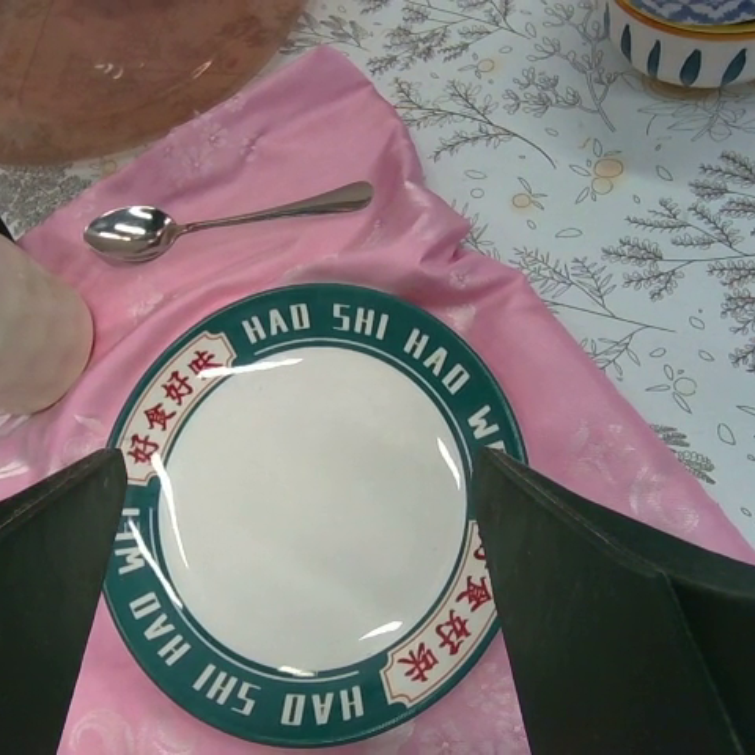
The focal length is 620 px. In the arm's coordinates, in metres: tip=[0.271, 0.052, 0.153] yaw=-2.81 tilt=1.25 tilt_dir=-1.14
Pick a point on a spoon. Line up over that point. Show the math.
Spoon: pixel (136, 235)
Where the gripper would land: (392, 531)
Offset right in the image ≈ -0.138 m
Offset up in the image ≈ 0.172 m
Image right, in the arm's axes = (cos(yaw), sin(yaw)) = (cos(-2.81), sin(-2.81)) = (-0.946, -0.326)
Image up, in the arm's axes = (-sin(yaw), cos(yaw)) = (0.326, -0.946)
Move = offset right × image right + offset up × image up = -0.138 × (-0.946, -0.326) + 0.172 × (0.326, -0.946) = (0.187, -0.118) m
New position = tip + move = (0.271, 0.052) + (0.187, -0.118) = (0.458, -0.066) m
Length of the move = √(0.187² + (-0.118)²) = 0.221 m
Lined up to begin with (within 0.02 m)? 0.221 ≥ 0.02, so no
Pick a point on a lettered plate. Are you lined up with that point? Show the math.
Lettered plate: pixel (299, 585)
Where the gripper would land: (392, 531)
Offset right in the image ≈ -0.043 m
Offset up in the image ≈ -0.022 m
Image right, in the arm's axes = (cos(yaw), sin(yaw)) = (cos(-2.81), sin(-2.81)) = (-0.946, -0.326)
Image up, in the arm's axes = (-sin(yaw), cos(yaw)) = (0.326, -0.946)
Move = offset right × image right + offset up × image up = -0.043 × (-0.946, -0.326) + (-0.022) × (0.326, -0.946) = (0.034, 0.035) m
New position = tip + move = (0.271, 0.052) + (0.034, 0.035) = (0.305, 0.087) m
Length of the move = √(0.034² + 0.035²) = 0.049 m
Lined up (within 0.02 m)? 0.049 ≥ 0.02, so no
